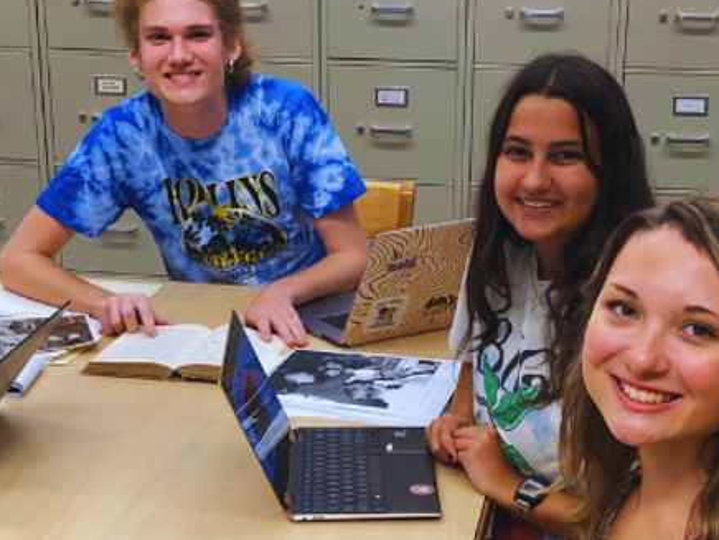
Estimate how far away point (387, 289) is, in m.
2.277
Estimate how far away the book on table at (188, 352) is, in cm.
219.1
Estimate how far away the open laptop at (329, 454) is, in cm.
174.2
